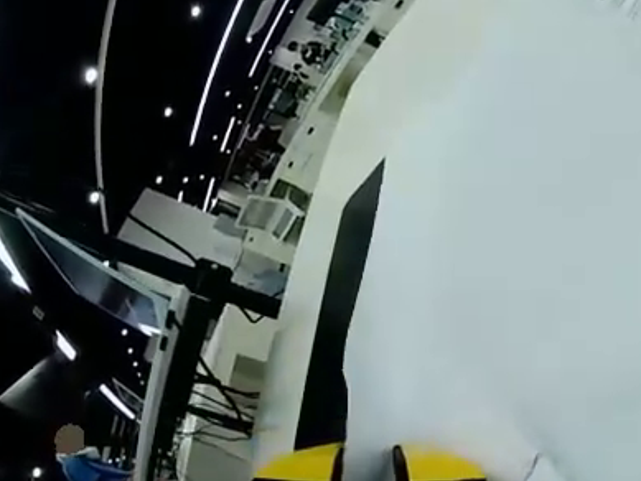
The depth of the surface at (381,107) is 0.433 meters.
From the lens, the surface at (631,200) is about 0.065 meters away.
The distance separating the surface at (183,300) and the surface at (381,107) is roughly 0.336 meters.
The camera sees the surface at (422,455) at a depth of 0.087 meters.
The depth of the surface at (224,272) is 0.536 meters.
